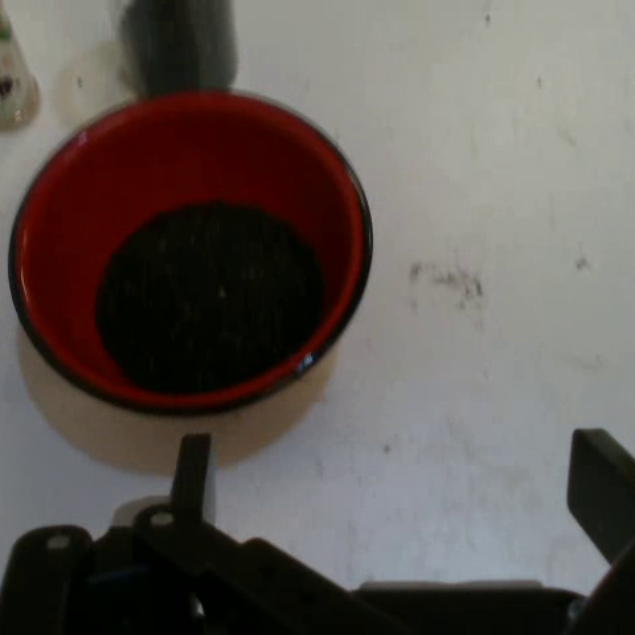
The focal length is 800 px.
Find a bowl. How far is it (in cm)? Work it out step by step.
Pixel: (65, 240)
Endpoints: (9, 253), (372, 253)
Span in the image = 372 - 9 = 363 px
Physical span: about 15.4 cm
Depth = focal length * physical span / span in the image = 800 * 15.4 / 363 = 33.9 cm
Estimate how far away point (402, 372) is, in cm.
37.0
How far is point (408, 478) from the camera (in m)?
0.349
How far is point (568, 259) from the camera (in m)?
0.385
